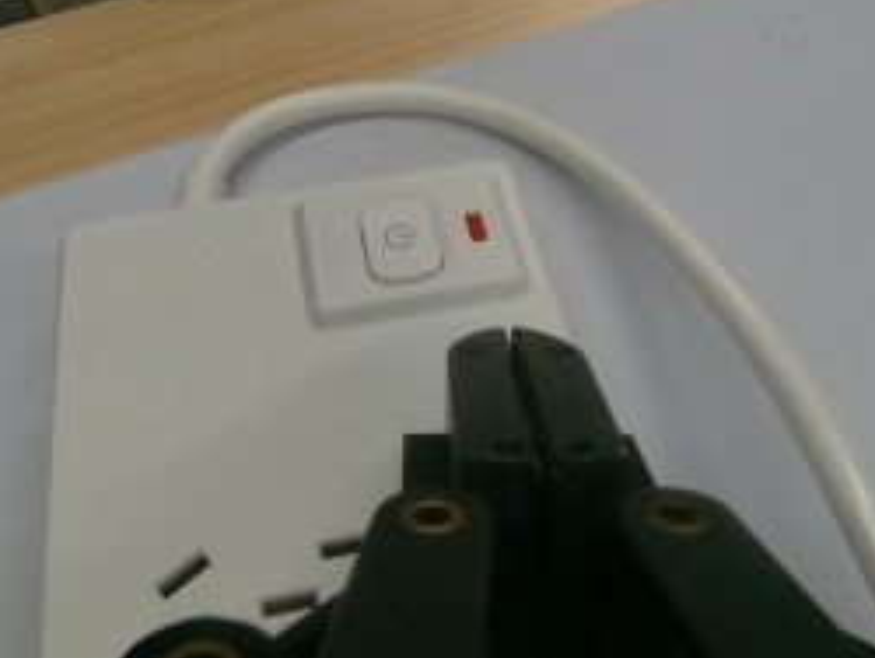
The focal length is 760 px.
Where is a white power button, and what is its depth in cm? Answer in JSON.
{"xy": [397, 222], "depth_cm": 13.8}
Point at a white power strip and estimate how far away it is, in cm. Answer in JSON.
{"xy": [267, 313], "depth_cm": 13.1}
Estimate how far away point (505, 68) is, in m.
0.201
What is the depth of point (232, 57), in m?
0.236
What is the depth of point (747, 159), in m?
0.183
